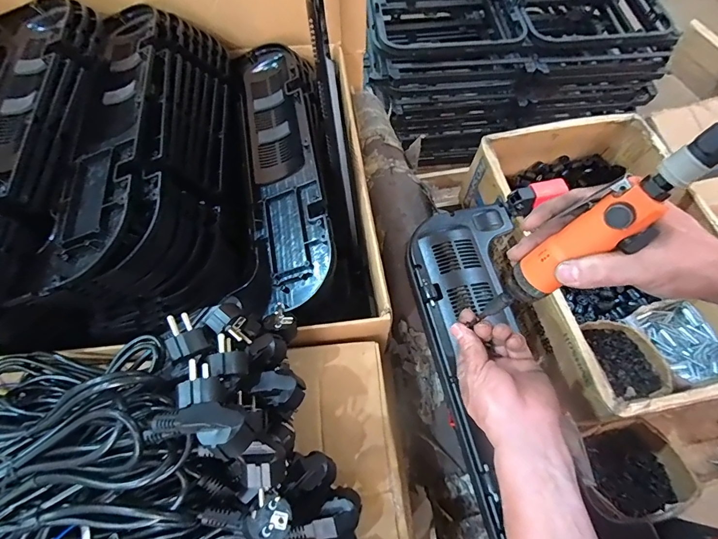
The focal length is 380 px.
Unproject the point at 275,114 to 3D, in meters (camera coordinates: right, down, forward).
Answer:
(-0.134, -0.250, 0.620)

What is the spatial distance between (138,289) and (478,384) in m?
0.393

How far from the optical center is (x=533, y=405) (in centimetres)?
37.1

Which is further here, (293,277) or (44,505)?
(293,277)

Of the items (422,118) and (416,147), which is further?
(422,118)

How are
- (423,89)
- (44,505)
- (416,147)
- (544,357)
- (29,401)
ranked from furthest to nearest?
(423,89) → (416,147) → (544,357) → (29,401) → (44,505)

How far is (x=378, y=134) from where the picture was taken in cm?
72.3

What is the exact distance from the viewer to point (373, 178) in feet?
2.223

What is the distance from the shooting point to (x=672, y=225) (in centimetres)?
29.8

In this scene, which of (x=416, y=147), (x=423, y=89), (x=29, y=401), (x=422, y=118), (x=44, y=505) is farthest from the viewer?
(x=422, y=118)

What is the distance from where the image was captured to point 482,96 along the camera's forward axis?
140.4cm

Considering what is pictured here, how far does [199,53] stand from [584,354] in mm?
728

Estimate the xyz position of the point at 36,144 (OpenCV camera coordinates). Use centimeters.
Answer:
(-37.5, -14.5, 44.6)

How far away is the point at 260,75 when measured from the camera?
658 mm

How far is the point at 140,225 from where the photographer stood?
0.420 metres

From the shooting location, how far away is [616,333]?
2.245 feet

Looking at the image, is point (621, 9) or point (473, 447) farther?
point (621, 9)

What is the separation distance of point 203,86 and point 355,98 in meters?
0.307

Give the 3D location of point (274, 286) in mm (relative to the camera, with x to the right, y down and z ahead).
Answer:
(-110, 22, 501)

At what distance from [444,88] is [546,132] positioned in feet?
2.424

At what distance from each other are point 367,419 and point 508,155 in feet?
1.976

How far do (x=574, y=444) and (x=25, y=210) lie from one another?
0.801 m

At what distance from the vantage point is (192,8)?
63.1 cm
